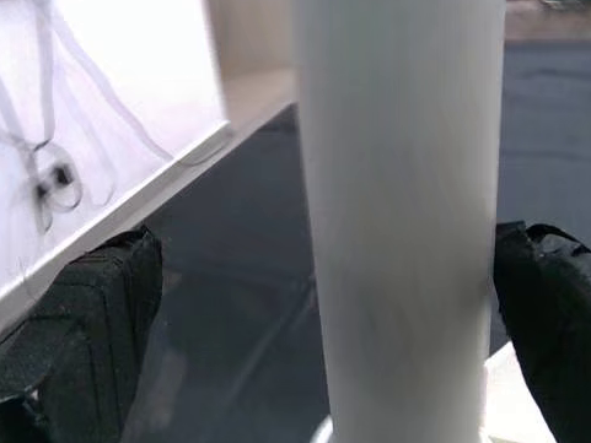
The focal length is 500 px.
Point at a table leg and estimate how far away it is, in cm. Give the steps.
Location: (397, 185)
Edges: (308, 198), (496, 196)
Span in the image = √((496 − 308)² + (198 − 196)²) = 188 px
Physical span ≈ 3.2 cm
Depth = focal length × physical span ÷ span in the image = 500 × 3.2 ÷ 188 = 8.5 cm
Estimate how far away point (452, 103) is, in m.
0.076
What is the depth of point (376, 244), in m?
0.083
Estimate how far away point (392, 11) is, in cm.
6.9
